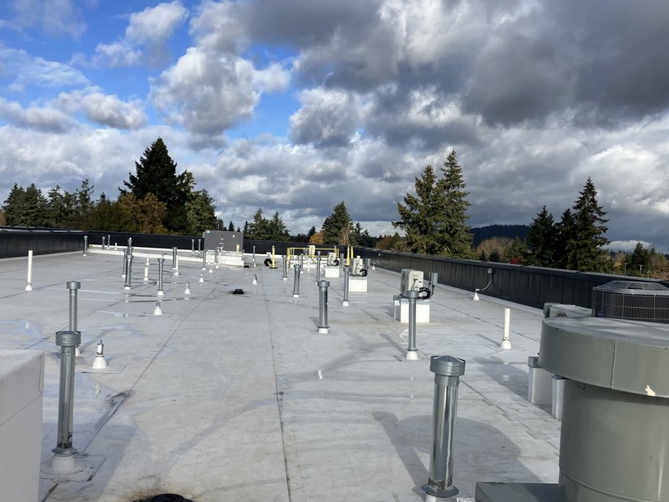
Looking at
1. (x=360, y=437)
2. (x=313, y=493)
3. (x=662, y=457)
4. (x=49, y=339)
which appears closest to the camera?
(x=662, y=457)

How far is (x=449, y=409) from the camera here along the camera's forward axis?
442 cm

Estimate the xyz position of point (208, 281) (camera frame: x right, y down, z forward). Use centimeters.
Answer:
(-529, 127, 2605)

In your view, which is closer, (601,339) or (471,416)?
(601,339)

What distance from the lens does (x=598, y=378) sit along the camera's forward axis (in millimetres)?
2700

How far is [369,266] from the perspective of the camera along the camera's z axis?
41.1 metres

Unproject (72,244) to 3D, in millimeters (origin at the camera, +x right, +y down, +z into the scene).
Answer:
(-17941, -458, 42659)

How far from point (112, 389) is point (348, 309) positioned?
10.4 metres

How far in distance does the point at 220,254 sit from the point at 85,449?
33.3 meters

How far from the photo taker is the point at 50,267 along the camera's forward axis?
27.5 m

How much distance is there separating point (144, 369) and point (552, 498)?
267 inches

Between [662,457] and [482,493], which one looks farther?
[482,493]

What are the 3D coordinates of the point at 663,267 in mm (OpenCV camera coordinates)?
(11447, 564, 21364)

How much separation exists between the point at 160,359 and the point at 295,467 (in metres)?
4.94

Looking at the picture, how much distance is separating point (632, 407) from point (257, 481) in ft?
10.5

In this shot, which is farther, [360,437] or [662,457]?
[360,437]

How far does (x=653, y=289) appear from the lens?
656 centimetres

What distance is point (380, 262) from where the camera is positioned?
4350 cm

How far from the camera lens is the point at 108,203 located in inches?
2891

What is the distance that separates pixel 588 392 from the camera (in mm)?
2882

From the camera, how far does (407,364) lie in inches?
385

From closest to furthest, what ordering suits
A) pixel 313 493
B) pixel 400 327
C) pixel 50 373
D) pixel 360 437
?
1. pixel 313 493
2. pixel 360 437
3. pixel 50 373
4. pixel 400 327

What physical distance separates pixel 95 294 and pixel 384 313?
8756mm
